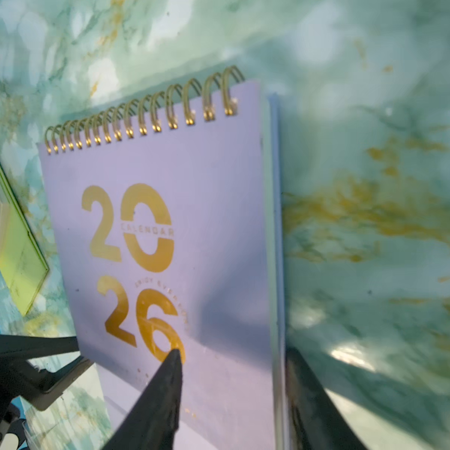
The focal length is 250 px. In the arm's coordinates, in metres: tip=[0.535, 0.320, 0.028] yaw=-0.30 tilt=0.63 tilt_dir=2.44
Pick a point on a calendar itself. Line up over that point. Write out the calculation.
Calendar itself: at (158, 177)
Spot straight below the gripper: (238, 352)
Offset right in the image ≈ -0.037 m
Offset up in the image ≈ 0.063 m
Image right, in the arm's axes = (cos(yaw), sin(yaw)) = (cos(-0.30), sin(-0.30)) = (0.955, -0.296)
Image up, in the arm's axes = (-sin(yaw), cos(yaw)) = (0.296, 0.955)
Move = offset right × image right + offset up × image up = -0.037 × (0.955, -0.296) + 0.063 × (0.296, 0.955) = (-0.017, 0.071) m
New position = tip + move = (0.535, 0.320) + (-0.017, 0.071) = (0.518, 0.391) m
Length of the move = √((-0.017)² + 0.071²) = 0.073 m
Lined up before the move (within 0.02 m)? 0.073 ≥ 0.02, so no
